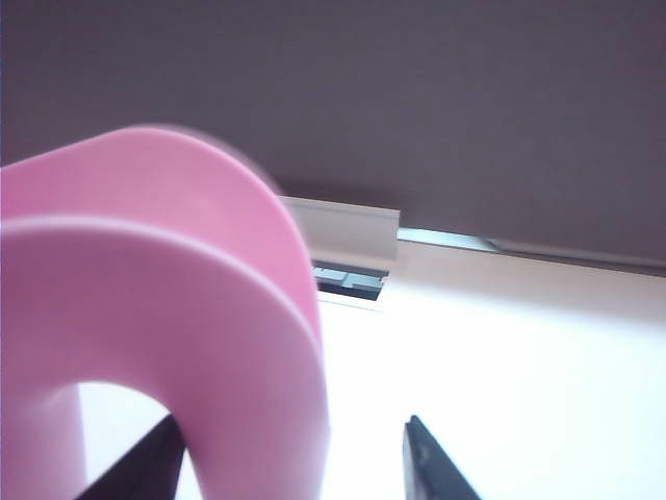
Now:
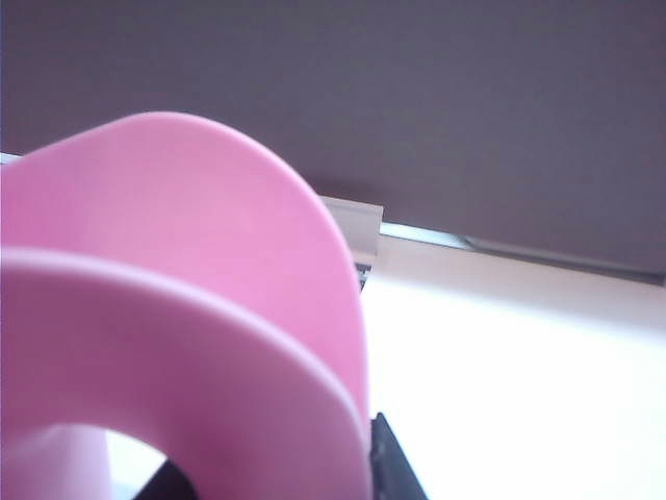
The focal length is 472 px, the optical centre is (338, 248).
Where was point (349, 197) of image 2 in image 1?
[364, 203]
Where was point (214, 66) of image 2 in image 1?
[225, 80]
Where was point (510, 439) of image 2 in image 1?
[532, 448]
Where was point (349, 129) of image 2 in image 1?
[360, 134]
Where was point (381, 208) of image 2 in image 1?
[397, 213]
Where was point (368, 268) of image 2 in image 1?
[386, 274]
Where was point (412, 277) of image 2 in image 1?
[431, 282]
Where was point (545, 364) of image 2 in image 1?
[574, 368]
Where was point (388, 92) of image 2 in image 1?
[397, 93]
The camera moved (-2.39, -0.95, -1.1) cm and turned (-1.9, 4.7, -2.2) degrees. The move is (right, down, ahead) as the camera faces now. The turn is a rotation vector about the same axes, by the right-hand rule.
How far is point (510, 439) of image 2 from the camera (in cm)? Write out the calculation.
Match in image 1: (532, 448)
Lens distortion: small
Without the rotation = (532, 448) rotated by (1.9, -4.7, 2.2) degrees = (479, 431)
Shift in x = 479 - 510 = -31 px
Pixels from centre = 479 - 338 = 141 px
Depth = (focal length · move right - pixels from centre · move ahead) / shift = (472 · (-2.39) - 141 · (-1.1)) / (-31) = (-1128.08 - (-155.1)) / (-31) = -972.98 / (-31) = 31.4 cm
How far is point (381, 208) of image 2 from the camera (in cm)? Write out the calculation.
Match in image 1: (397, 213)
Lens distortion: small
Without the rotation = (397, 213) rotated by (1.9, -4.7, 2.2) degrees = (360, 199)
Shift in x = 360 - 381 = -21 px
Pixels from centre = 360 - 338 = 22 px
Depth = (focal length · move right - pixels from centre · move ahead) / shift = (472 · (-2.39) - 22 · (-1.1)) / (-21) = (-1128.08 - (-24.2)) / (-21) = -1103.88 / (-21) = 52.6 cm
